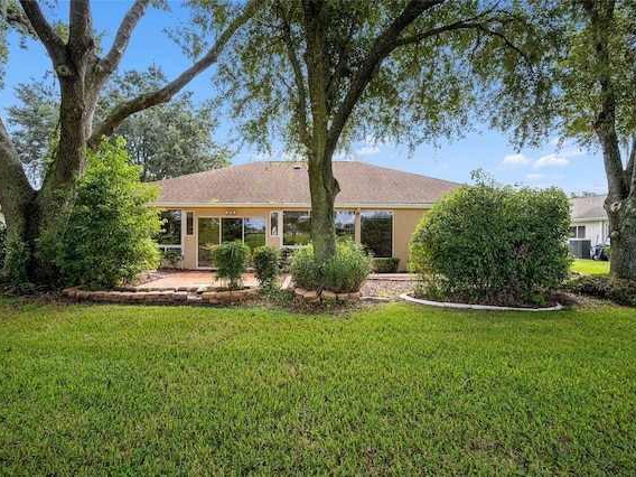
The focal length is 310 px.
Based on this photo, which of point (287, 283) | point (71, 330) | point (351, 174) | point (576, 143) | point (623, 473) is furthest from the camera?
point (351, 174)

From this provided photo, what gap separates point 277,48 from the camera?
26.2 feet

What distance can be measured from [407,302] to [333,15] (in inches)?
273

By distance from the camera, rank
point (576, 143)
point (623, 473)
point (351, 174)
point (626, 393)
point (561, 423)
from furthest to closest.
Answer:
1. point (351, 174)
2. point (576, 143)
3. point (626, 393)
4. point (561, 423)
5. point (623, 473)

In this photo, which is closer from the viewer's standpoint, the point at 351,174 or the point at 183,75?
the point at 183,75

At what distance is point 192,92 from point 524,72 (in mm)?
20462

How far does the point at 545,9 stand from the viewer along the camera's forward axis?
7.65 m

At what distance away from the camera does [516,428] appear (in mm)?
2479

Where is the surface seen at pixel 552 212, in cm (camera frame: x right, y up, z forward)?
(481, 54, 666)

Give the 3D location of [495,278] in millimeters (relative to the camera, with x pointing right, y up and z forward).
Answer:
(3575, -805, 6499)

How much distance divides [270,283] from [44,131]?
26.2 meters

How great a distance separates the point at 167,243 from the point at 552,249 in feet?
41.4

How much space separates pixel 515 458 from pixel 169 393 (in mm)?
2773

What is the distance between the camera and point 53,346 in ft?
12.7

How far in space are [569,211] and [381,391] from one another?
6601 mm

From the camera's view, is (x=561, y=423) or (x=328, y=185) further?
(x=328, y=185)

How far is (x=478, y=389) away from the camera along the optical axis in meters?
3.05

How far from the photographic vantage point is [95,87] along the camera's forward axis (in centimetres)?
798

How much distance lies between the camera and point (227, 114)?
28.7ft

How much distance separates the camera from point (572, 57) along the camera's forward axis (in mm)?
7956

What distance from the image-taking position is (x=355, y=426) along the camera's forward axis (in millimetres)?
2444

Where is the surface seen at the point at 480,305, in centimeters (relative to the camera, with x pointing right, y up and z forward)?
(324, -133, 641)

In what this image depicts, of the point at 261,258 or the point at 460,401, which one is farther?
the point at 261,258
